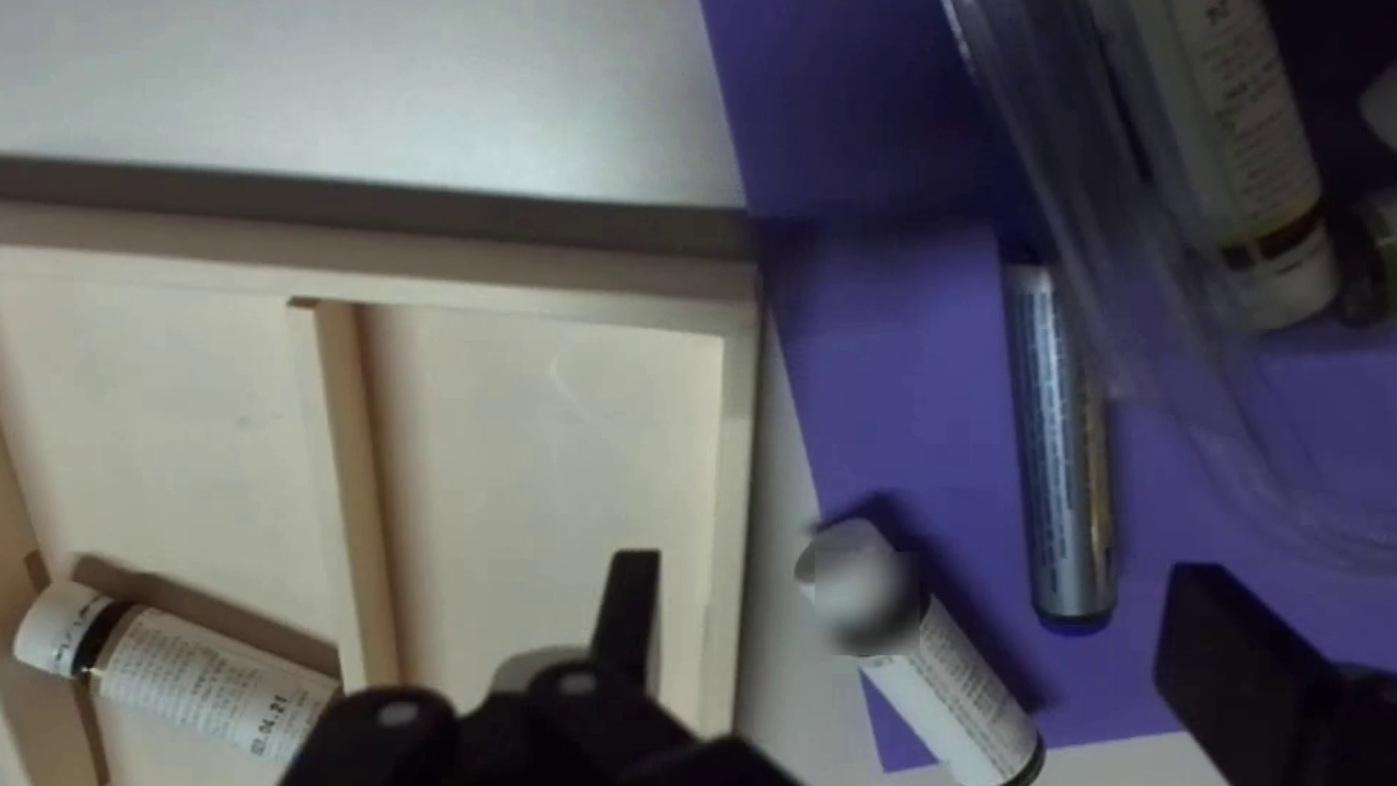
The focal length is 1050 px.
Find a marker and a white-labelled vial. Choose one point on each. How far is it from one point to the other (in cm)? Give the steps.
Marker: pixel (1067, 466), depth ≈ 22.2 cm
White-labelled vial: pixel (955, 701), depth ≈ 24.1 cm
Difference in the image plane ≈ 5.7 cm
Depth difference = 24.1 - 22.2 = 1.9 cm
Straight-line distance = sqrt(difference in the image plane^2 + depth difference^2) = sqrt(5.7^2 + 1.9^2) = 6.0 cm
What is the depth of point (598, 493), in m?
0.24
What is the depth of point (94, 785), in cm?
29.7
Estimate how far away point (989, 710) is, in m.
0.24
